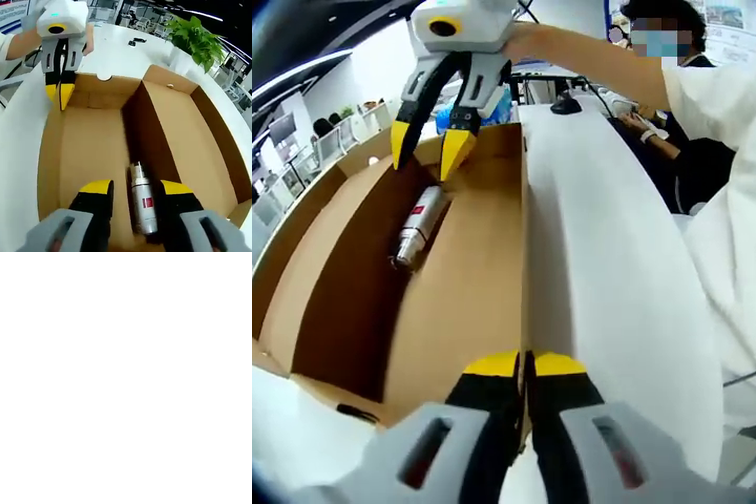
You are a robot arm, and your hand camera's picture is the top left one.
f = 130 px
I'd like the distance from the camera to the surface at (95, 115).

Approximately 0.269 m.

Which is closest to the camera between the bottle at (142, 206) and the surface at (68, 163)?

The bottle at (142, 206).

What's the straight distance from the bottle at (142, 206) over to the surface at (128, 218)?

Approximately 0.034 m.

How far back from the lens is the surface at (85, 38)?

Approximately 0.166 m.

